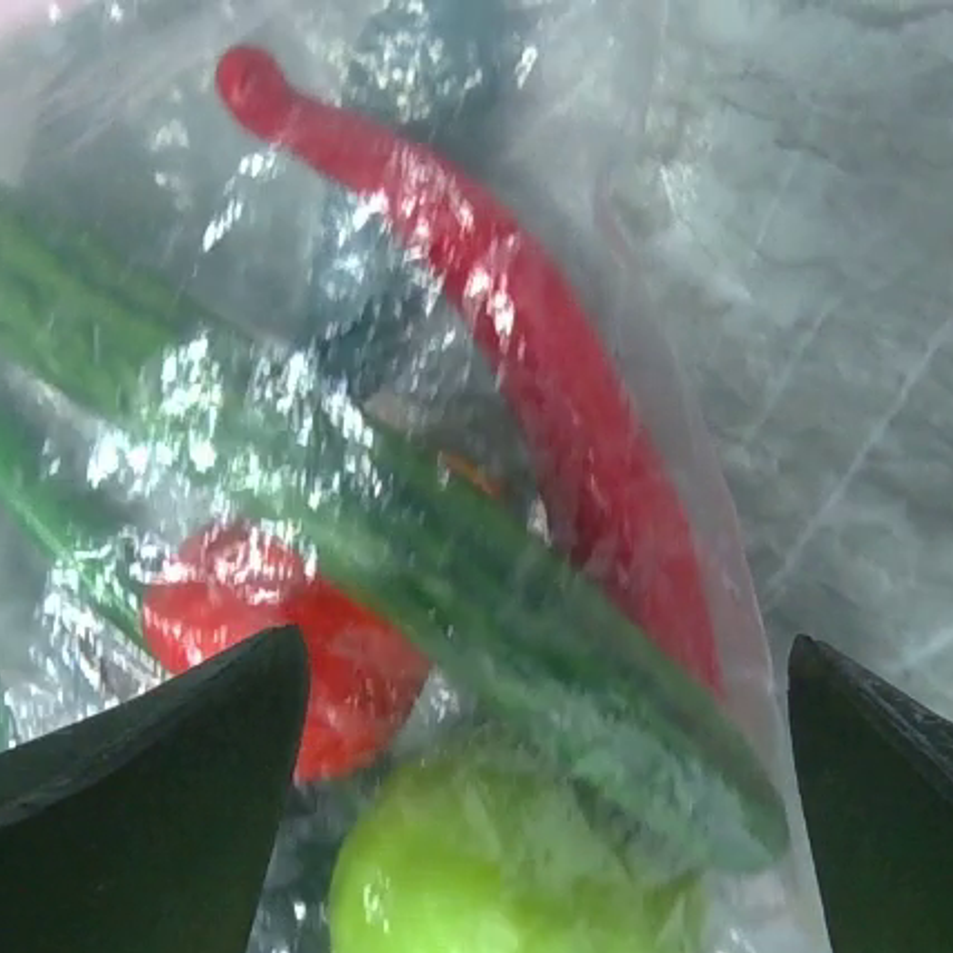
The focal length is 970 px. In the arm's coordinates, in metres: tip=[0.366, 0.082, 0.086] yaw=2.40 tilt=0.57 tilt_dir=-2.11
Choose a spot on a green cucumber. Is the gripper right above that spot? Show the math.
Green cucumber: at (420, 547)
Going straight down, the gripper lands at: (576, 582)
Gap right in the picture ≈ -0.028 m
Gap up in the picture ≈ 0.007 m
Picture right, in the arm's axes = (cos(yaw), sin(yaw)) = (cos(2.40), sin(2.40)) = (-0.737, 0.675)
Picture up, in the arm's axes = (-sin(yaw), cos(yaw)) = (-0.675, -0.737)
Move = gap right · picture right + gap up · picture up = -0.028 · (-0.737, 0.675) + 0.007 · (-0.675, -0.737) = (0.016, -0.024) m
Goal = tip + move = (0.366, 0.082) + (0.016, -0.024) = (0.382, 0.058) m
Length of the move = √(0.016² + (-0.024)²) = 0.029 m
Lined up (within 0.02 m)? 0.029 ≥ 0.02, so no
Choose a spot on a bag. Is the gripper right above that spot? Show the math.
Bag: at (159, 355)
Going straight down, the gripper lands at: (576, 582)
Gap right in the picture ≈ -0.082 m
Gap up in the picture ≈ 0.039 m
Picture right, in the arm's axes = (cos(yaw), sin(yaw)) = (cos(2.40), sin(2.40)) = (-0.737, 0.675)
Picture up, in the arm's axes = (-sin(yaw), cos(yaw)) = (-0.675, -0.737)
Move = gap right · picture right + gap up · picture up = -0.082 · (-0.737, 0.675) + 0.039 · (-0.675, -0.737) = (0.034, -0.084) m
Goal = tip + move = (0.366, 0.082) + (0.034, -0.084) = (0.400, -0.002) m
Length of the move = √(0.034² + (-0.084)²) = 0.091 m
Lined up (within 0.02 m)? 0.091 ≥ 0.02, so no
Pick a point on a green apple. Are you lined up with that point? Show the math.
Green apple: at (514, 936)
Going straight down, the gripper lands at: (576, 582)
Gap right in the picture ≈ -0.008 m
Gap up in the picture ≈ -0.063 m
Picture right, in the arm's axes = (cos(yaw), sin(yaw)) = (cos(2.40), sin(2.40)) = (-0.737, 0.675)
Picture up, in the arm's axes = (-sin(yaw), cos(yaw)) = (-0.675, -0.737)
Move = gap right · picture right + gap up · picture up = -0.008 · (-0.737, 0.675) + (-0.063) · (-0.675, -0.737) = (0.048, 0.041) m
Goal = tip + move = (0.366, 0.082) + (0.048, 0.041) = (0.414, 0.123) m
Length of the move = √(0.048² + 0.041²) = 0.063 m
Lined up (within 0.02 m)? 0.063 ≥ 0.02, so no
